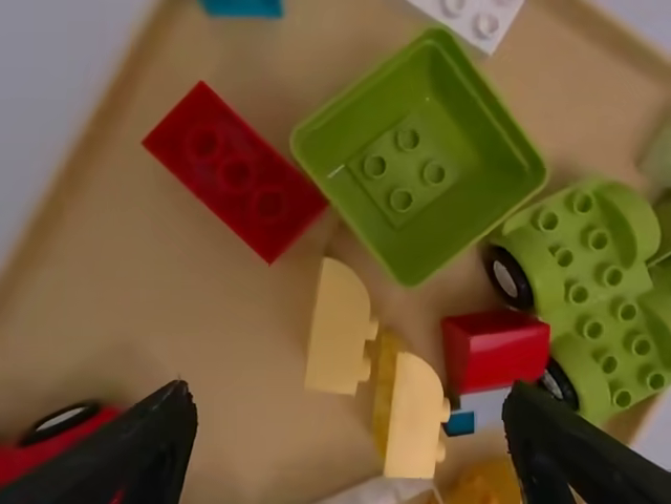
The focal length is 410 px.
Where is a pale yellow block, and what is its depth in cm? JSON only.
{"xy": [343, 324], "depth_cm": 15.0}
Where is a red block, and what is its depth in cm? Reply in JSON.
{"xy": [217, 156], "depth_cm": 15.5}
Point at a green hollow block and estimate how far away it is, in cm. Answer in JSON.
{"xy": [417, 154], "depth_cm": 16.1}
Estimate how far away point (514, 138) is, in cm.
13.8
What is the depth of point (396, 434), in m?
0.154
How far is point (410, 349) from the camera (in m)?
0.184
